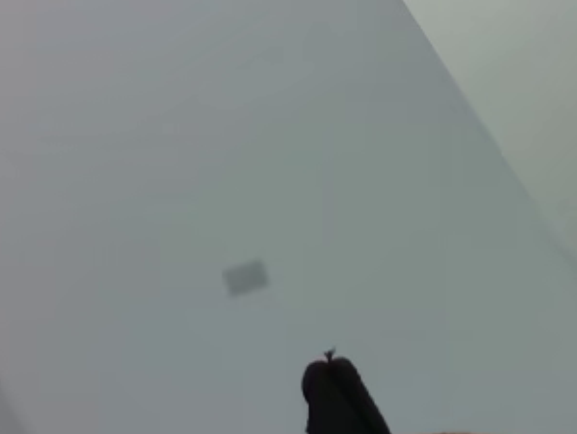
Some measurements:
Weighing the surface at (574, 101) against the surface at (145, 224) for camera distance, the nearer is the surface at (145, 224).
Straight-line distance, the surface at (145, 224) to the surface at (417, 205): 20.1 cm.
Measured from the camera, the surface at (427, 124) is 85.6 cm away.
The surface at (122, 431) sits 87.8 cm from the camera.
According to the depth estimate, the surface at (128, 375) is 87.6 cm from the camera.
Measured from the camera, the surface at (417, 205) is 85.9 cm away.
